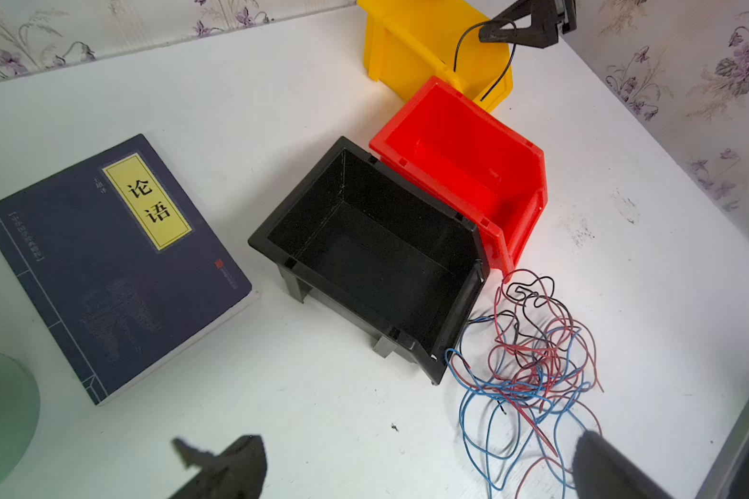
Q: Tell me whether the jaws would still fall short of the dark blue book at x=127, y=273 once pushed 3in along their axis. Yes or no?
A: yes
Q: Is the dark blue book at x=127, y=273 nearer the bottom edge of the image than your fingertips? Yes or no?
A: No.
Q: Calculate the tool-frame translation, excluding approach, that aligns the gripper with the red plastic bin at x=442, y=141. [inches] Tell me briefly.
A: Go 1.1in to the right and 1.5in up.
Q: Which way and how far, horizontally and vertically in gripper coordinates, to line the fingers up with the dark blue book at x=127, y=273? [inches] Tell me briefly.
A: Move 9.4in to the left and 1.4in down.
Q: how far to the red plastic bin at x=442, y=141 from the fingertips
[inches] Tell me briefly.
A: approx 13.4in
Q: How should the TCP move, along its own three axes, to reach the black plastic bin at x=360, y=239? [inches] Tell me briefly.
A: Shift 2.4in to the left, 1.5in down and 9.6in forward.
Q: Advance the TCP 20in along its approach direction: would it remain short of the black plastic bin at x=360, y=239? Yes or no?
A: no
